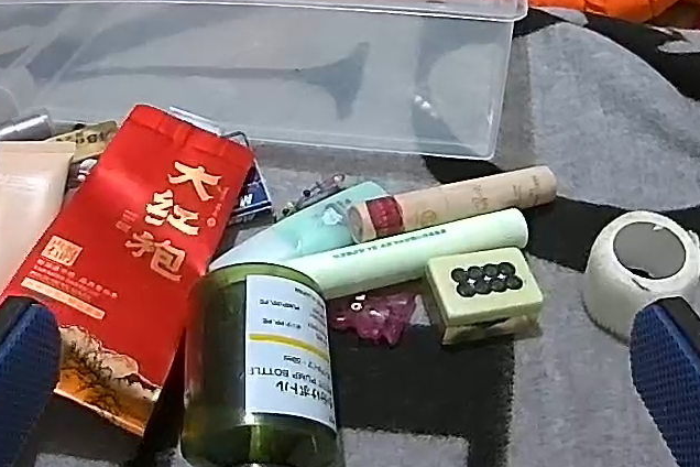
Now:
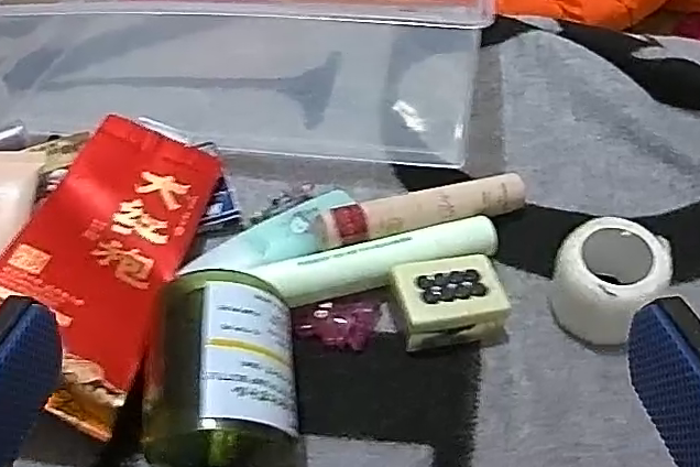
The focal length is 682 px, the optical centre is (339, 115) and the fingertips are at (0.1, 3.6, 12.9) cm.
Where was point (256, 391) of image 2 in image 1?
[298, 386]
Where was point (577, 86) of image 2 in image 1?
[604, 80]
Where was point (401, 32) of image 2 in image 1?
[429, 23]
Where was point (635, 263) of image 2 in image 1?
[667, 257]
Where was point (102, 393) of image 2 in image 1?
[138, 388]
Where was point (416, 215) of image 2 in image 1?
[450, 207]
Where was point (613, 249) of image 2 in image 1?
[645, 243]
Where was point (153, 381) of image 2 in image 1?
[191, 376]
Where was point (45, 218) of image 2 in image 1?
[76, 210]
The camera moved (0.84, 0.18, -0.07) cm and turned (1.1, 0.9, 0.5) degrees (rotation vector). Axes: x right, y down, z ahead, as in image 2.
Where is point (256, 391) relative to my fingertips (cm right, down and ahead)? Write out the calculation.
Same point in image 1: (298, 386)
Lens distortion: too large to triangulate
Depth ≈ 16.0 cm
Right of the camera ≈ -2.1 cm
Down from the camera ≈ 6.9 cm
From the fingertips = (right, down, depth) − fingertips = (-2.1, 6.9, 16.0) − (0.1, 3.6, 12.9) = (-2.2, 3.3, 3.1) cm
If I closed now, would that point be between the fingertips? no
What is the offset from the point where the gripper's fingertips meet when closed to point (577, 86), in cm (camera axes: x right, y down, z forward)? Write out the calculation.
Same point in image 1: (604, 80)
Lens distortion: too large to triangulate
Depth ≈ 30.5 cm
Right of the camera ≈ 11.1 cm
Down from the camera ≈ -1.4 cm
From the fingertips = (right, down, depth) − fingertips = (11.1, -1.4, 30.5) − (0.1, 3.6, 12.9) = (11.0, -5.0, 17.6) cm
If I closed now, would that point be between the fingertips? no
